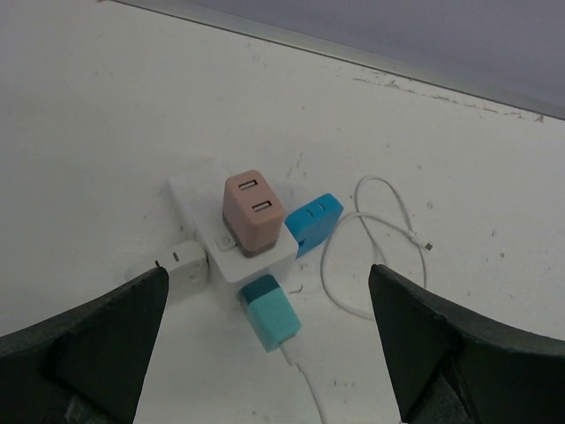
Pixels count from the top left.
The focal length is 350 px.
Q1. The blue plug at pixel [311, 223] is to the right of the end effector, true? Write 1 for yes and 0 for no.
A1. 1

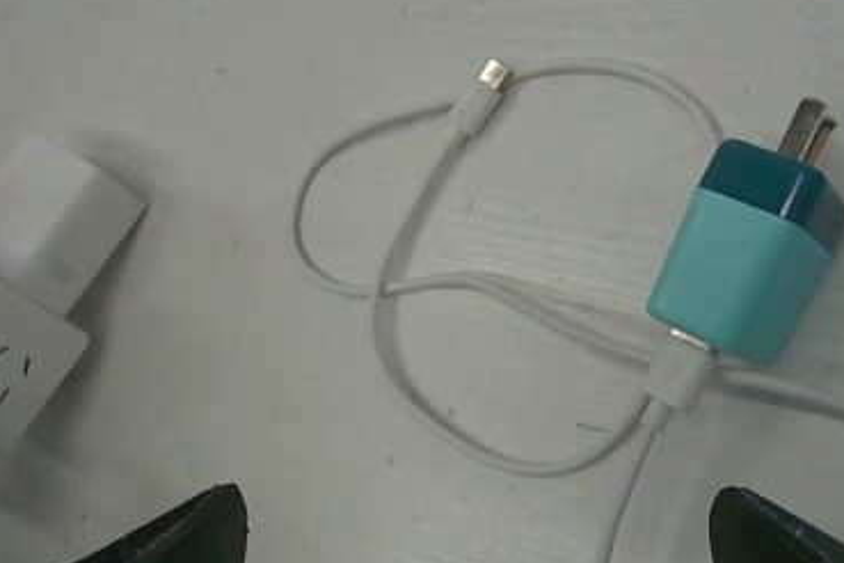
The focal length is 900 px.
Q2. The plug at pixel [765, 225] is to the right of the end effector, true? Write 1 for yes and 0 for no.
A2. 1

